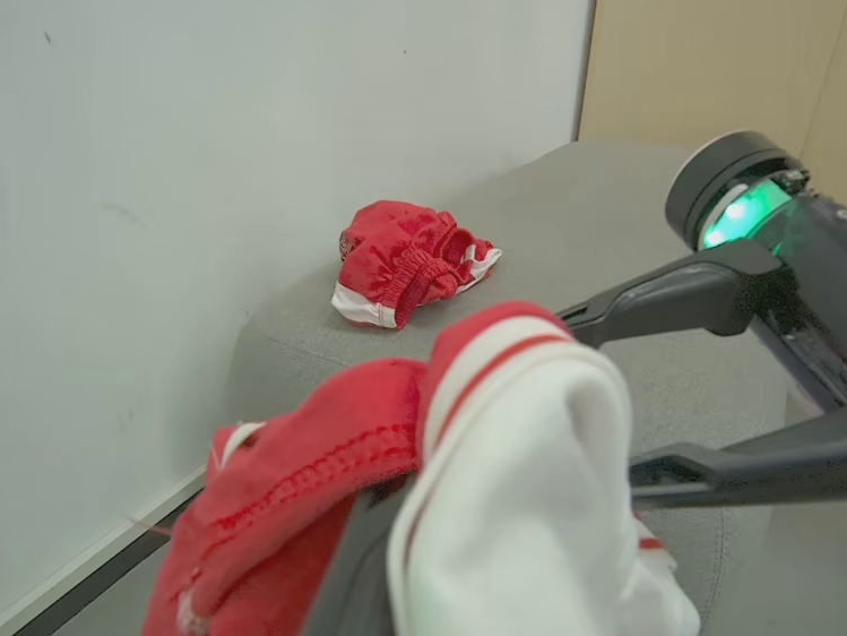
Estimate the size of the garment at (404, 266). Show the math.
Real size ~ 15.6 cm
Edge pixels: (341, 258), (485, 277)
Apparent size = sqrt((485 - 341)**2 + (277 - 258)**2) = 145 px
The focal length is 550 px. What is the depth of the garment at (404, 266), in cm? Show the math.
Distance from the camera = focal length * real size / apparent size = 550 * 15.6 / 145 = 59.2 cm
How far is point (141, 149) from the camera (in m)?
0.584
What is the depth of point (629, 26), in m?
1.447
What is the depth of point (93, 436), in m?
0.636
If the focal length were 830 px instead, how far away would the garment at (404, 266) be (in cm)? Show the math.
Distance from the camera = focal length * real size / apparent size = 830 * 15.6 / 145 = 89.3 cm
